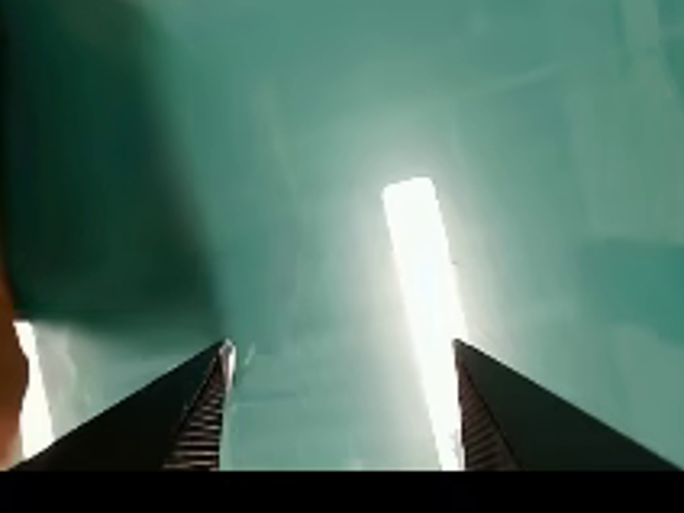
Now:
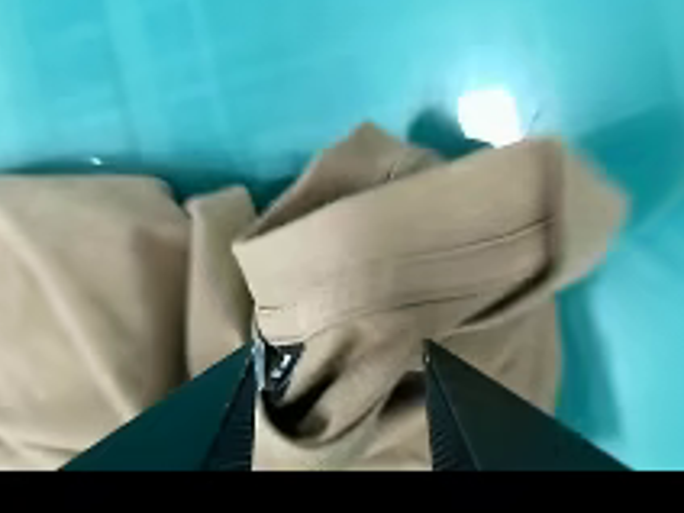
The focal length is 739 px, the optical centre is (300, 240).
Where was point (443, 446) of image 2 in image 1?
on the gripper
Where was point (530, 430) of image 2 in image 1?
on the gripper
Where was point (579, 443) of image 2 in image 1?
on the gripper
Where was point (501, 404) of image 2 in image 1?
on the gripper
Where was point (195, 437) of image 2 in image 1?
on the gripper
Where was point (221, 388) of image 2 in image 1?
on the gripper
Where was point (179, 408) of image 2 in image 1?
on the gripper
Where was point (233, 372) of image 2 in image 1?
on the gripper
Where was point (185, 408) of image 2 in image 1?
on the gripper
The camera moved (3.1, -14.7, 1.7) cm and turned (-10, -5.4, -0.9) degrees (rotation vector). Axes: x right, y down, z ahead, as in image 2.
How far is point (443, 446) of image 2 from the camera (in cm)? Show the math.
In image 1: it moves with the camera, so can't triangulate
Depth by eye ≈ 17.3 cm
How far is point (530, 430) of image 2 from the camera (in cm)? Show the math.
In image 1: it moves with the camera, so can't triangulate
Depth by eye ≈ 14.0 cm
